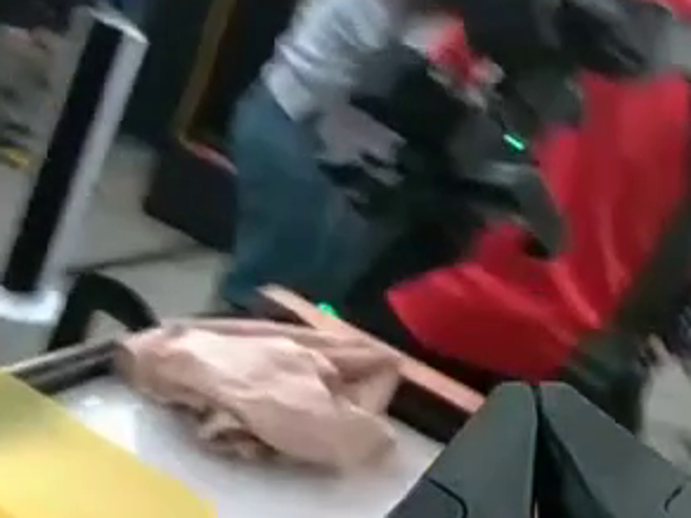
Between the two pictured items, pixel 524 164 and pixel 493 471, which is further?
pixel 524 164

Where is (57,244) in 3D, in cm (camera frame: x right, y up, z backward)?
(-87.7, 4.1, -255.3)

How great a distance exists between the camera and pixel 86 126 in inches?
95.28

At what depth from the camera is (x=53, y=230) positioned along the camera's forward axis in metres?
2.52

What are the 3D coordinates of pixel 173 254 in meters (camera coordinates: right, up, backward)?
(-0.708, 0.017, -3.409)

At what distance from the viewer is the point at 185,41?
145.43 inches

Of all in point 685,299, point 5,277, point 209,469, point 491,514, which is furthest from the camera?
point 5,277

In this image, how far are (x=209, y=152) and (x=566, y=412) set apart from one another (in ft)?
11.58

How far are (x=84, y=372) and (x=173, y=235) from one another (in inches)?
120.65

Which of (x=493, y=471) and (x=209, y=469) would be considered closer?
(x=493, y=471)

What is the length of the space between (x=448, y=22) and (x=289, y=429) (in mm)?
324

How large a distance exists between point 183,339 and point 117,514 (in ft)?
0.66

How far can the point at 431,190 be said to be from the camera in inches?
16.11

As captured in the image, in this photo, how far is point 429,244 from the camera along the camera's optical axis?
16.66 inches

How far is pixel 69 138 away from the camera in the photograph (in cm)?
244.2

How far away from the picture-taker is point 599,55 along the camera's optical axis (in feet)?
1.45

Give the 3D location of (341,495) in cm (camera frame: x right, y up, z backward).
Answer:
(-0.1, -18.2, -59.0)

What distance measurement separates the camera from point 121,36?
2.33 m

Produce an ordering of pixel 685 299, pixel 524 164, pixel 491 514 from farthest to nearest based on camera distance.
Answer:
pixel 685 299
pixel 524 164
pixel 491 514

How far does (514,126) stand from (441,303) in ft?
1.73

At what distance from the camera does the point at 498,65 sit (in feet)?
1.40

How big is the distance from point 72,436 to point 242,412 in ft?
0.49

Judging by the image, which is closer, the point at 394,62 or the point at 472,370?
the point at 394,62
